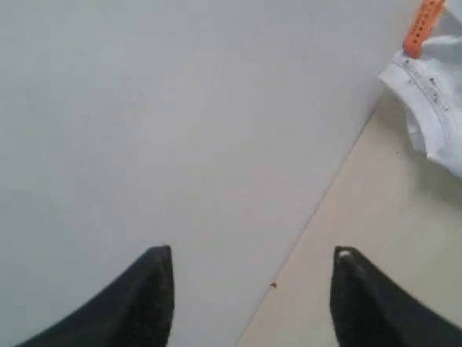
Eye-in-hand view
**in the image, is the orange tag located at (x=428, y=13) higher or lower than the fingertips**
The orange tag located at (x=428, y=13) is higher in the image.

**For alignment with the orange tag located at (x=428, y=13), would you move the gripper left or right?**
I'm going with right.

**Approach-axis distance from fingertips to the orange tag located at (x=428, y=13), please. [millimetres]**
Something like 259 mm.

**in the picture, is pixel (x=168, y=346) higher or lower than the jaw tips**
In the picture, pixel (x=168, y=346) appears lower than the jaw tips.

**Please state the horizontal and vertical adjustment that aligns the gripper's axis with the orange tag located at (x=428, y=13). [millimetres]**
Go 151 mm right and 80 mm up.

